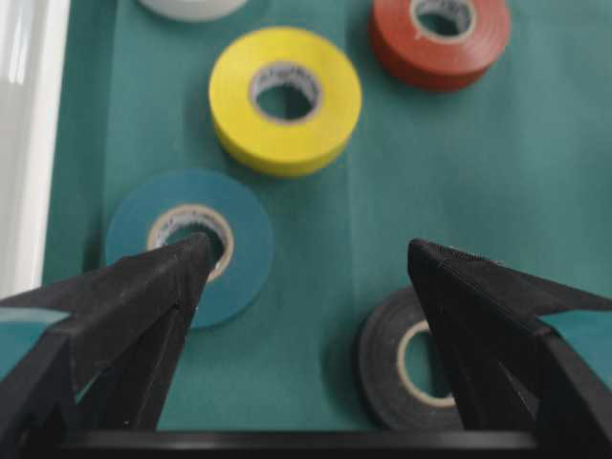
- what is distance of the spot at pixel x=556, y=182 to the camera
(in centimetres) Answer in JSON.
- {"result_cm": 31.7}
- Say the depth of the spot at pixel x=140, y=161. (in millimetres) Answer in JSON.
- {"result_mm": 296}
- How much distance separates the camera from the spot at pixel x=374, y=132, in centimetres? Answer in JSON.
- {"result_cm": 31.6}
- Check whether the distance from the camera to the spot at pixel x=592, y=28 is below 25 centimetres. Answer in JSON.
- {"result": false}
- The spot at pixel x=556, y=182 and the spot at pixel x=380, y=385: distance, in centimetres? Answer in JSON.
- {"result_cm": 14.8}
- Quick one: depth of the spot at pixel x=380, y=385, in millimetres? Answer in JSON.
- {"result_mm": 255}
